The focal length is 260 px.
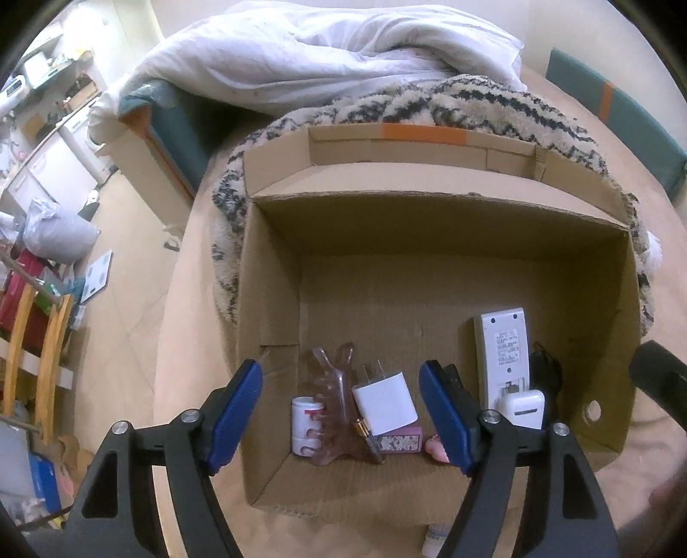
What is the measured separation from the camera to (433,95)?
28.1cm

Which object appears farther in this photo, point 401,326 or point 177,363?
point 177,363

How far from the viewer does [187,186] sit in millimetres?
396

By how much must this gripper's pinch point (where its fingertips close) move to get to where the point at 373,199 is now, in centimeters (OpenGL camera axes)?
(1.8, 8.4, -0.5)

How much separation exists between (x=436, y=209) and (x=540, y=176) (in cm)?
23.4

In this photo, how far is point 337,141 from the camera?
26.8cm

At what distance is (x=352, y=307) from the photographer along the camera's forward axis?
22.5 cm

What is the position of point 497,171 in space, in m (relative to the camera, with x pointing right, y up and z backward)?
(0.192, 0.148, -0.257)

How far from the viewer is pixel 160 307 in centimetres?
84.4

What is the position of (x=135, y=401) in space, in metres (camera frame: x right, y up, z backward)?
(-0.742, -0.396, -0.680)

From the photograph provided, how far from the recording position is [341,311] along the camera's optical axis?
0.226m

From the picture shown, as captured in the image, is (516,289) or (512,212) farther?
(516,289)

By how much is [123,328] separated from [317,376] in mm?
1072

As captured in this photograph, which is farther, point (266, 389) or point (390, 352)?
point (390, 352)

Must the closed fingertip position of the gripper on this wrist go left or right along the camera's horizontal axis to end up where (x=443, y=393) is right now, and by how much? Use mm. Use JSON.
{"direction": "right", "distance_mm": 36}

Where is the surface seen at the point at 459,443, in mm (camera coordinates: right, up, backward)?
(35, -44, -63)

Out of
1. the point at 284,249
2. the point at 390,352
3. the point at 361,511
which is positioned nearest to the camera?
the point at 361,511

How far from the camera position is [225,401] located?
80 mm

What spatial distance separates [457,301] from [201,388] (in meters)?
0.262

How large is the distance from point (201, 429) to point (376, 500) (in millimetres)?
125

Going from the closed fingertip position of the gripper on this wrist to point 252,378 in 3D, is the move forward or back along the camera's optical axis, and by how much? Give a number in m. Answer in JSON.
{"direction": "back", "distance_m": 0.030}

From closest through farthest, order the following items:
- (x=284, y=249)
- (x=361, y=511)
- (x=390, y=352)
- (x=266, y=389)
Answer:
(x=361, y=511) → (x=266, y=389) → (x=284, y=249) → (x=390, y=352)

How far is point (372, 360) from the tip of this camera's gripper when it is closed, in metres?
0.092

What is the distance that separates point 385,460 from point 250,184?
0.731ft

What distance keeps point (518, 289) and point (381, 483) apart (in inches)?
8.01

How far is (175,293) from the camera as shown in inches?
11.71

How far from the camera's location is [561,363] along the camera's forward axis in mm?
188
